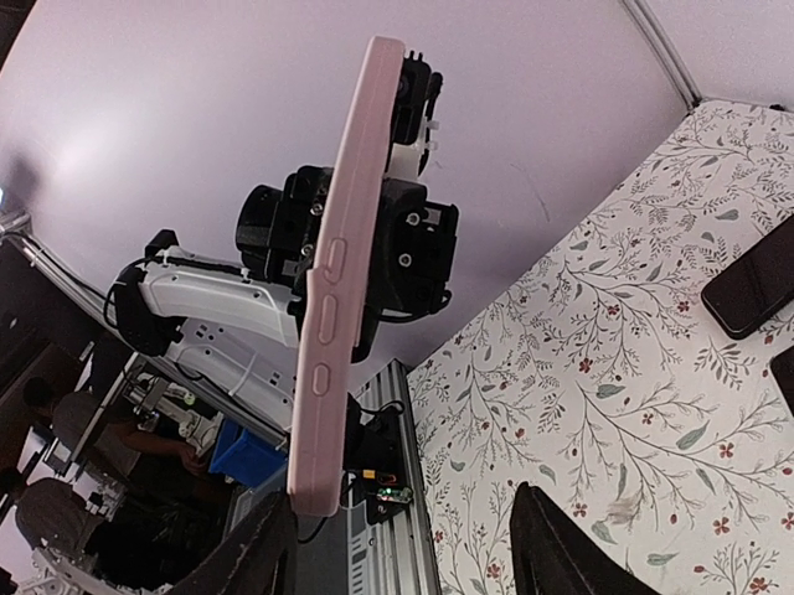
(1) Does going left move the gripper toward the black phone at (753,288)? (yes/no)
Solution: No.
(2) To put the black phone at (753,288) where the pink case at (338,278) is, should it go right or left in the photo?
Solution: Left.
(3) Is the gripper's fingertip position short of the black phone at (753,288) after moving 0.11 m forward? (yes/no)
Solution: Yes.
